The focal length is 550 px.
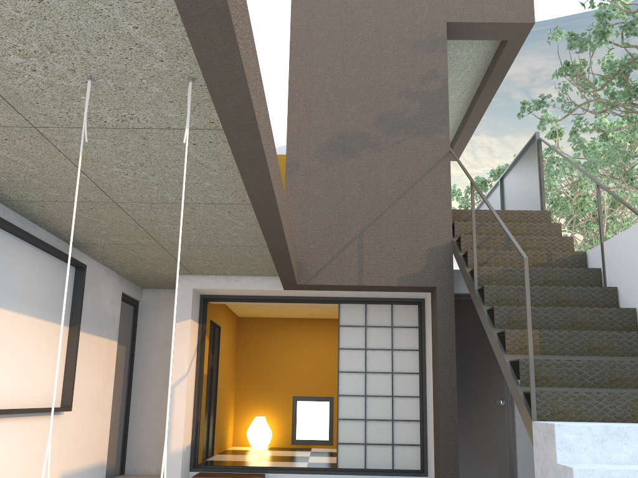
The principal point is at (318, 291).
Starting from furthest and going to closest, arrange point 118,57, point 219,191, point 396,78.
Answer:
point 396,78, point 219,191, point 118,57

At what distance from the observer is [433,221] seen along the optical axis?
571 centimetres

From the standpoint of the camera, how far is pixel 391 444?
6023 millimetres

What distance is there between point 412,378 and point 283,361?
3.18 metres

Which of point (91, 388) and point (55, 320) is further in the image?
point (91, 388)

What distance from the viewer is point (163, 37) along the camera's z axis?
2.00m

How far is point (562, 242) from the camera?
5413mm

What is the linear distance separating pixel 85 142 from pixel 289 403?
650 centimetres

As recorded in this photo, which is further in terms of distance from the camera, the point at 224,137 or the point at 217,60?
the point at 224,137

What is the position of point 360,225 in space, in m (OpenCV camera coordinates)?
(0.43, -0.68, 5.71)

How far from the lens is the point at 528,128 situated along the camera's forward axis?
59.6 feet

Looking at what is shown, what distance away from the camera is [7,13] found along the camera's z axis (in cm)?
189

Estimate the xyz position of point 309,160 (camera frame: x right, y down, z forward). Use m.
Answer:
(-0.10, -1.39, 5.85)

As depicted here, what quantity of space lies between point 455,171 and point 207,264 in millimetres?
14761

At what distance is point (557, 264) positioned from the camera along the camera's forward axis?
5.12 m

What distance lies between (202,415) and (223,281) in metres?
1.69

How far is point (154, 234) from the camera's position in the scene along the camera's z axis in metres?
4.48

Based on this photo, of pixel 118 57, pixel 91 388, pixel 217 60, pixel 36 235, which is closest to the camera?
pixel 217 60

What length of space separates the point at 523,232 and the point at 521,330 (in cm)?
199

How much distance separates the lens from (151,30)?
1.96 m

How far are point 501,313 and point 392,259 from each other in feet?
5.16

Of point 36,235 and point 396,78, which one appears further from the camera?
point 396,78

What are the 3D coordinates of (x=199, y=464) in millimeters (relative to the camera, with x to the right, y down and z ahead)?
(-1366, 1991, 6299)
